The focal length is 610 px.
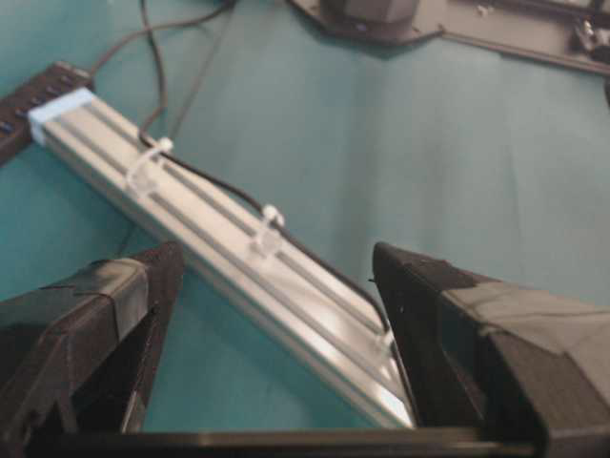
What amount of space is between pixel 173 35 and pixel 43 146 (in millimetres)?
220

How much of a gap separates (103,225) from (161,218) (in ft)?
0.191

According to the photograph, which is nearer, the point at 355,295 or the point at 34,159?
the point at 355,295

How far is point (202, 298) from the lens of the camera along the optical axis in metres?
0.464

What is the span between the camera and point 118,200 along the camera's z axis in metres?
0.500

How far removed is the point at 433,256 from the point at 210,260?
0.642 ft

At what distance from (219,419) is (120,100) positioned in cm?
34.2

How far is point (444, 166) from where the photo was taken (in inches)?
23.78

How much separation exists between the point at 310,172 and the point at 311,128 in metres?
0.064

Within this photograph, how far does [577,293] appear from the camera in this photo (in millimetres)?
519

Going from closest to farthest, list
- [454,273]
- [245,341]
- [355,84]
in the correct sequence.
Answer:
[454,273]
[245,341]
[355,84]

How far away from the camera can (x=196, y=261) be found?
0.465 metres

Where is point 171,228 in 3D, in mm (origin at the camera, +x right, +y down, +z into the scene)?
(-95, 3, 468)

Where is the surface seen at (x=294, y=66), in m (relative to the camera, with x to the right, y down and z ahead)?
(0.000, -0.177, 0.678)

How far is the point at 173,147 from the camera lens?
1.861ft

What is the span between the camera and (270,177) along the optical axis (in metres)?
0.560

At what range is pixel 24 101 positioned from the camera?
56.3 centimetres

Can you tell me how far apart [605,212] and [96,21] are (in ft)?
1.903

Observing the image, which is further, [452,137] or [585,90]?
[585,90]

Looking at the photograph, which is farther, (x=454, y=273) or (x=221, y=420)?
(x=221, y=420)

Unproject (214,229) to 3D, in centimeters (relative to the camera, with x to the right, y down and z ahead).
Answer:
(-6.2, 0.4, 47.4)

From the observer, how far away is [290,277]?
45.5 cm

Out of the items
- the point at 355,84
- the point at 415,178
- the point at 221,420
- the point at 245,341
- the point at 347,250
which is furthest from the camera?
the point at 355,84
